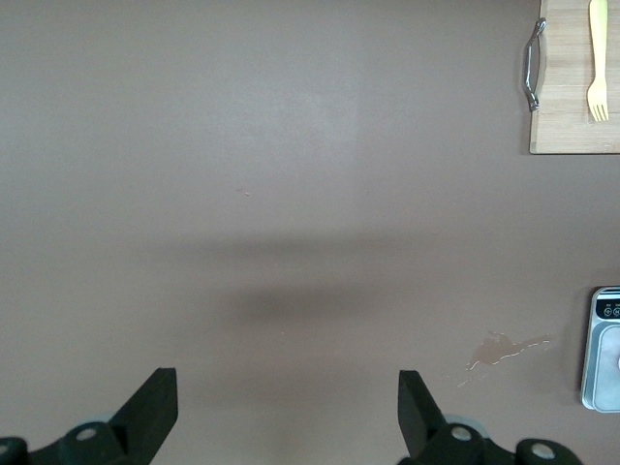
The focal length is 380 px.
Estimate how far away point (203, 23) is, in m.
0.488
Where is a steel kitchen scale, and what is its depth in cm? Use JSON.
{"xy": [602, 367], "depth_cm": 56.7}
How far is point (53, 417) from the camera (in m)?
0.585
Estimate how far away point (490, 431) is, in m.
0.617
